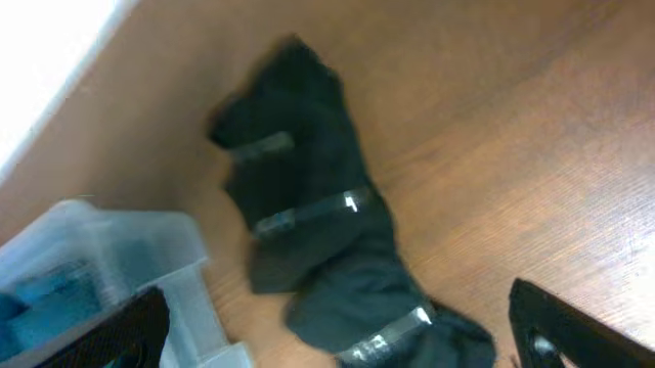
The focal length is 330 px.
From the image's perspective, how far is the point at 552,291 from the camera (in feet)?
0.89

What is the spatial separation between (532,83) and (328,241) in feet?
0.72

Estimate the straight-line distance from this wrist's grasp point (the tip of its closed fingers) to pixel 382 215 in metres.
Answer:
0.20

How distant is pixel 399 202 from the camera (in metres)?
0.32

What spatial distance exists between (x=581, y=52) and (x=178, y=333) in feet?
1.42

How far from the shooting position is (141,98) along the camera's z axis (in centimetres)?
43.8

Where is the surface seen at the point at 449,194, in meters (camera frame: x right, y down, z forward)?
(0.113, 0.011, 0.300)

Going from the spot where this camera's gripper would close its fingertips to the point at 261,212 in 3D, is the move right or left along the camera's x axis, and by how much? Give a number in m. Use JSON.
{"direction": "left", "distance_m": 0.062}

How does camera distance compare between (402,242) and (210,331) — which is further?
(210,331)

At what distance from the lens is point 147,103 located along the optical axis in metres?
0.43

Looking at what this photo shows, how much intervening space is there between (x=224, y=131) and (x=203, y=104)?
0.09 m

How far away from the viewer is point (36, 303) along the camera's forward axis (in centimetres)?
36.2

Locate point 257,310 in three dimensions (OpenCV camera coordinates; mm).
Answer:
(-76, 144, 374)

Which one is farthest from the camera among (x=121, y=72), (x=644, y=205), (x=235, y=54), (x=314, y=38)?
(x=121, y=72)

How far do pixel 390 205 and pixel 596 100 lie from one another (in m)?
0.18

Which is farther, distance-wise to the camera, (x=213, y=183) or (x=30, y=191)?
(x=30, y=191)

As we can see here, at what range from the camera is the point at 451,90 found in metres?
0.30

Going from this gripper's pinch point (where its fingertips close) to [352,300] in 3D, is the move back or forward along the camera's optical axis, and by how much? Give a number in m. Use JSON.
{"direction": "forward", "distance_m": 0.188}

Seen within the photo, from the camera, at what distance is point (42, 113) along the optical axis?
510 millimetres

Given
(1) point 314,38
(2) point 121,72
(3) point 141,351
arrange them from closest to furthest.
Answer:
(3) point 141,351 → (1) point 314,38 → (2) point 121,72

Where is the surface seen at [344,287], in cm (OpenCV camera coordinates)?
(1.7, 9.0, 28.3)

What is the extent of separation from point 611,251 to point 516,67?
0.542 ft

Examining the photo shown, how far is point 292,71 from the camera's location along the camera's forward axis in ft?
1.00

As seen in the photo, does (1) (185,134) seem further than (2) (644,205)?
Yes

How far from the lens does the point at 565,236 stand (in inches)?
10.54

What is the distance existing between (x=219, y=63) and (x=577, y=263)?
0.41 m

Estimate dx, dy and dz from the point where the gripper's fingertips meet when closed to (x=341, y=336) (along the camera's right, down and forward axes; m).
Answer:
(0.015, 0.100, 0.196)
